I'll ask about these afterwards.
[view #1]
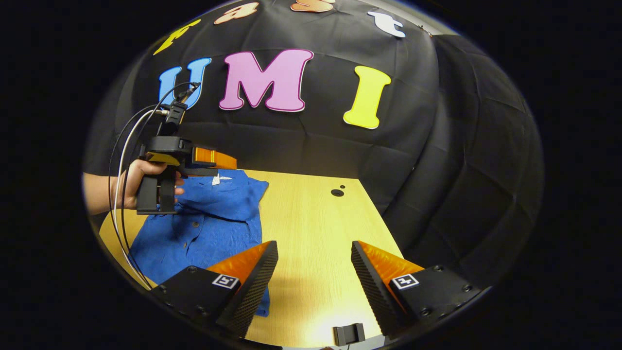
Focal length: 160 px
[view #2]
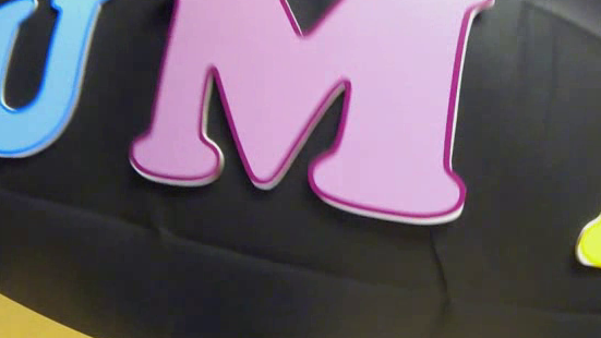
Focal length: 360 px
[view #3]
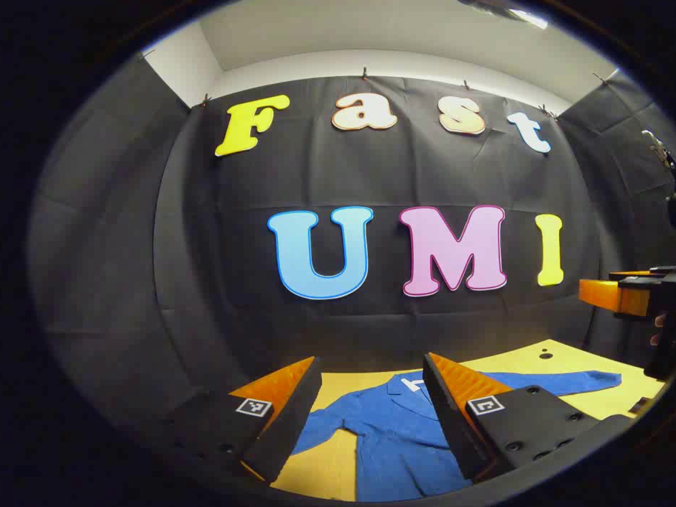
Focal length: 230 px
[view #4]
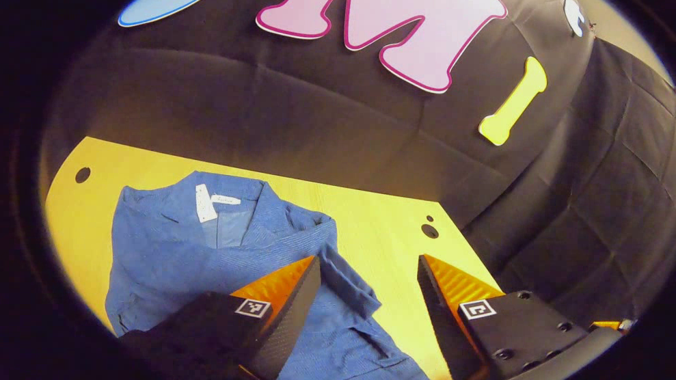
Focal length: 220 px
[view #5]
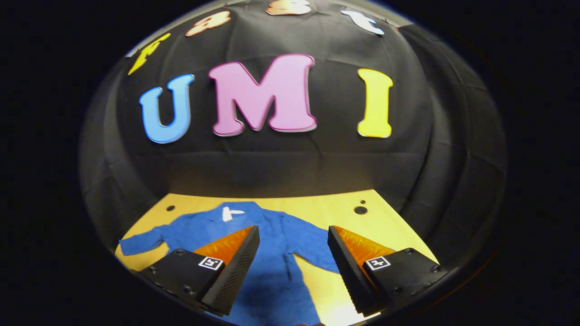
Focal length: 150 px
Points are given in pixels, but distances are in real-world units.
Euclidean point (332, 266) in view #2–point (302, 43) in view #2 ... 10.2 inches
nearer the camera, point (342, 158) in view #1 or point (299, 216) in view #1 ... Point (299, 216) in view #1
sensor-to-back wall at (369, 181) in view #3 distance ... 27.9 inches
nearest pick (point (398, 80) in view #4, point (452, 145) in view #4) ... Point (398, 80) in view #4
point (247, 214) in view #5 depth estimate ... 19.8 inches
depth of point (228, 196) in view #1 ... 19.1 inches
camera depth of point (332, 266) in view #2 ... 13.7 inches
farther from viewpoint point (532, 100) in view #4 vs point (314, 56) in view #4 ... Point (532, 100) in view #4
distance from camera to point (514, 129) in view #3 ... 25.3 inches
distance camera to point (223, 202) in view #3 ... 29.8 inches
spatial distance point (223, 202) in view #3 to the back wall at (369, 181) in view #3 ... 20.9 inches
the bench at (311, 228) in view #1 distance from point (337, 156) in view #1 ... 15.9 inches
